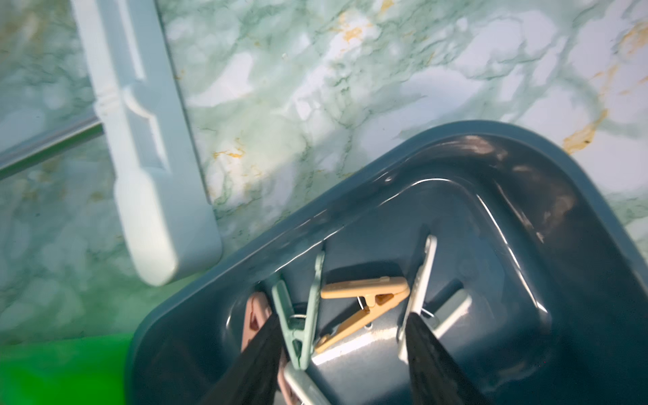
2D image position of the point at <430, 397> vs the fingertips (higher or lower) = lower
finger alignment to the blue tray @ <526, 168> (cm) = right 8.5; up 5.3
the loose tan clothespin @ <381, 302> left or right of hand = right
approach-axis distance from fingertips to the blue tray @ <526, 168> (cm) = 3.6
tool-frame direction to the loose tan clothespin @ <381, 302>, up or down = down
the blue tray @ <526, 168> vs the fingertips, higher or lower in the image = higher
